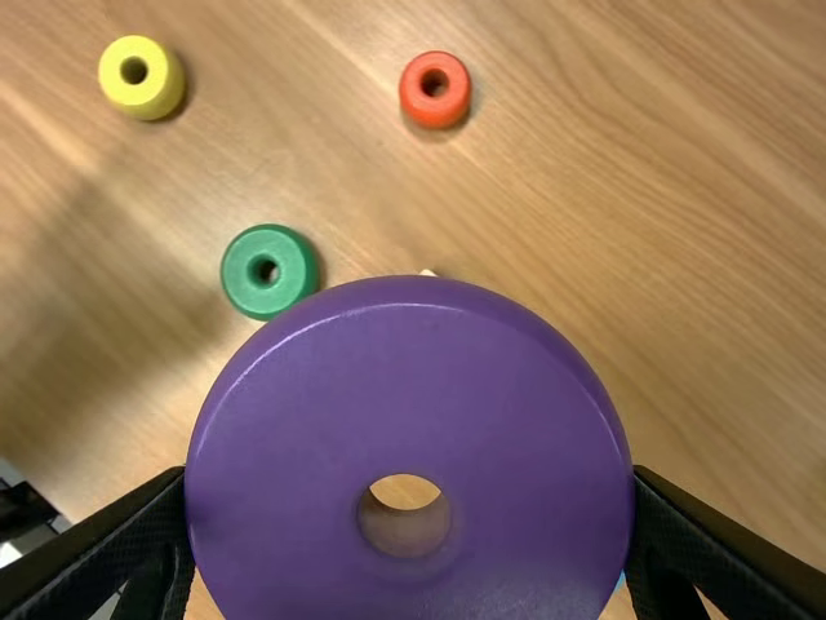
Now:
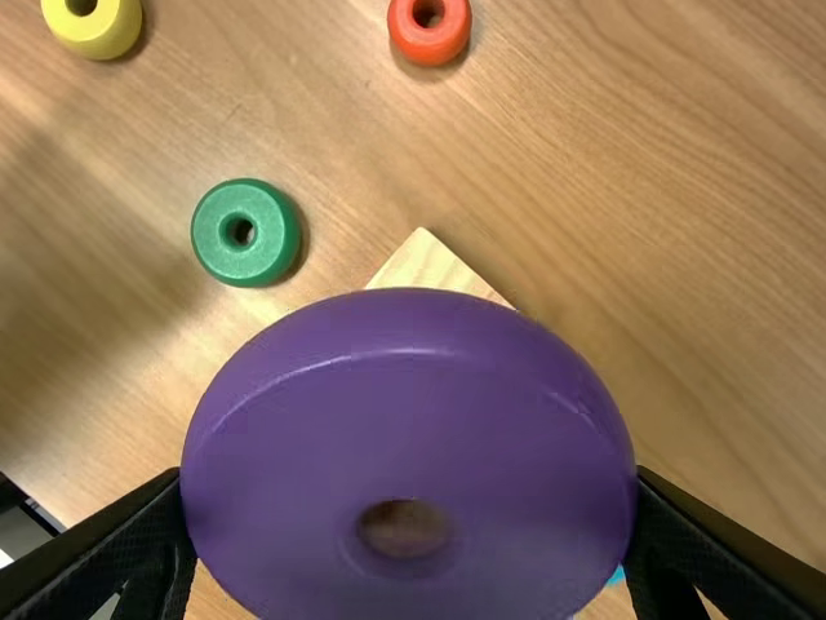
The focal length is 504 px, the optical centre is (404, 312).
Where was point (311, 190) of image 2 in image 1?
[328, 235]
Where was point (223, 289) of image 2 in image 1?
[248, 323]
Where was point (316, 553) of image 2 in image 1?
moved
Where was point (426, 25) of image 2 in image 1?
[432, 94]
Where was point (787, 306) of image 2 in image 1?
[757, 343]
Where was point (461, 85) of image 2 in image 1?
[463, 145]
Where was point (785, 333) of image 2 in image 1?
[756, 367]
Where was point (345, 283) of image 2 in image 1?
hidden
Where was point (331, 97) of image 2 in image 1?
[347, 154]
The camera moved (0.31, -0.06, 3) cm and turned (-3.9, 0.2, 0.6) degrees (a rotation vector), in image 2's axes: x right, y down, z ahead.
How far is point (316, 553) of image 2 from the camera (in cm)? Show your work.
Match in image 1: it moved, so can't triangulate
Depth by eye ≈ 8.2 cm
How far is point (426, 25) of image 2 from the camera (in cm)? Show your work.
Match in image 1: (432, 94)
Lens distortion: small
With the camera's turn undone = (432, 94) rotated by (3.9, -0.2, -0.6) degrees = (429, 52)
Disparity in y = 52 - 25 = 27 px
Pixels from centre = 52 - 312 = -260 px
Depth = (focal length · move down - pixels from centre · move ahead) / disparity = (504 · (-0.06) - (-260) · 3) / 27 = (-30.24 - (-780)) / 27 = 749.76 / 27 = 27.8 cm
